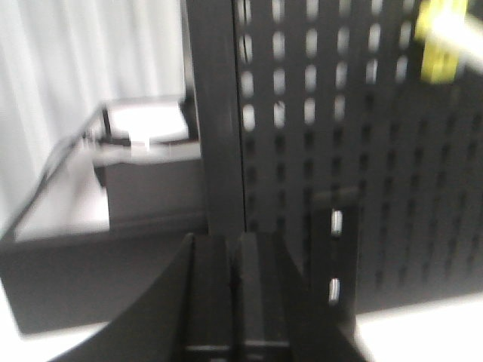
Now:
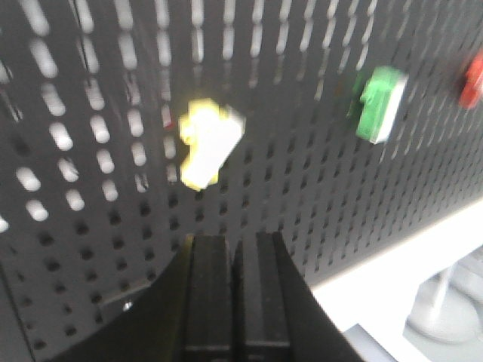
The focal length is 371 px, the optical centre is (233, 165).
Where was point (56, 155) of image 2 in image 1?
[303, 29]
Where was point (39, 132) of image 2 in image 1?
[294, 2]
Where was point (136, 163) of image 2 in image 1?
[370, 51]
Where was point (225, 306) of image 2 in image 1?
on the gripper
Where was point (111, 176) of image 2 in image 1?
[344, 62]
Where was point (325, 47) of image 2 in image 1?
out of view
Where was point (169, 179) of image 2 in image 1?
[398, 78]
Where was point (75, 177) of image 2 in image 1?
[314, 56]
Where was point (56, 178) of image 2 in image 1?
[298, 53]
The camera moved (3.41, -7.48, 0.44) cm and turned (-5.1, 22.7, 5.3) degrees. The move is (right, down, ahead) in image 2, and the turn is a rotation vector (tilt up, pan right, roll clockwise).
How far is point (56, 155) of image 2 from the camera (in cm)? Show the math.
Match in image 1: (303, 29)
Lens distortion: small
Corrected for the turn = (303, 29) rotated by (5.1, -22.7, -5.3) degrees = (139, -11)
Shift in y = -11 - 155 = -166 px
Pixels from centre = -11 - 165 = -176 px
Depth = (focal length * move down - pixels from centre * move ahead) / shift = (371 * (-7.48) - (-176) * 0.44) / (-166) = (-2775.08 - (-77.44)) / (-166) = -2697.64 / (-166) = 16.3 cm
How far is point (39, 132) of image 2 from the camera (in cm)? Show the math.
Match in image 1: (294, 2)
Lens distortion: small
Corrected for the turn = (294, 2) rotated by (5.1, -22.7, -5.3) degrees = (126, -42)
Shift in y = -42 - 132 = -174 px
Pixels from centre = -42 - 165 = -207 px
Depth = (focal length * move down - pixels from centre * move ahead) / shift = (371 * (-7.48) - (-207) * 0.44) / (-174) = (-2775.08 - (-91.08)) / (-174) = -2684 / (-174) = 15.4 cm
